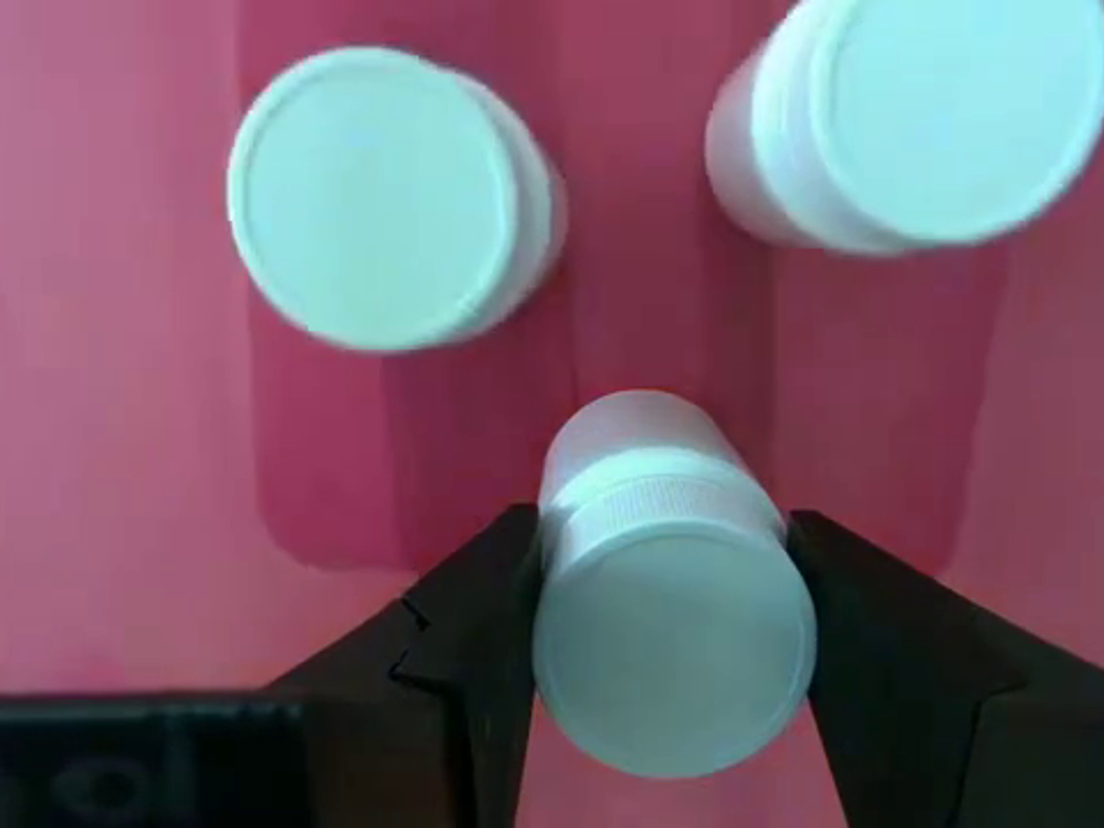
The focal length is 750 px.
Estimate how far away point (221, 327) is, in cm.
16.1
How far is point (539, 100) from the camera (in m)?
0.149
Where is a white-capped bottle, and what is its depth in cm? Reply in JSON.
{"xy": [661, 608], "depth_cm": 9.4}
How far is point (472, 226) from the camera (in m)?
0.087
